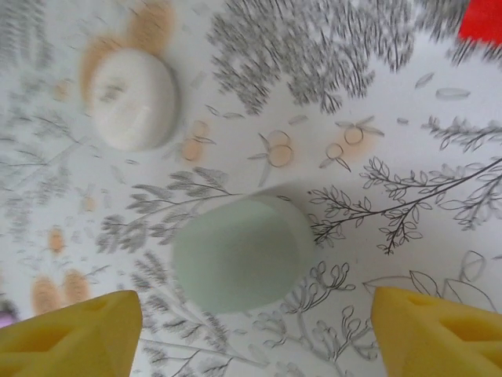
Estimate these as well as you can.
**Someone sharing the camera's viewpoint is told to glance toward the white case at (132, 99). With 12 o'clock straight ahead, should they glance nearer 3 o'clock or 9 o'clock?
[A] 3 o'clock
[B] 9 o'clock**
B

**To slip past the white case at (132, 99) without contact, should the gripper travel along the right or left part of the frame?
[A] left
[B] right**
B

